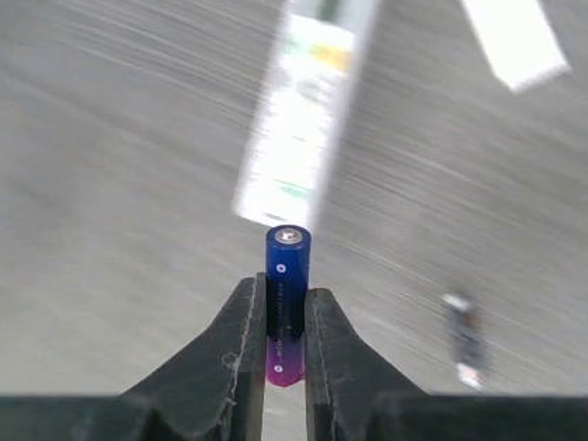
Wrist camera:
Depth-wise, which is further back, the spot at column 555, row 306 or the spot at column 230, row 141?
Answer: the spot at column 230, row 141
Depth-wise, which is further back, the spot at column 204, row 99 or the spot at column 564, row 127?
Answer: the spot at column 204, row 99
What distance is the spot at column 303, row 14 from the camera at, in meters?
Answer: about 0.306 metres
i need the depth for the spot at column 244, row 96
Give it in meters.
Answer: about 0.336 metres
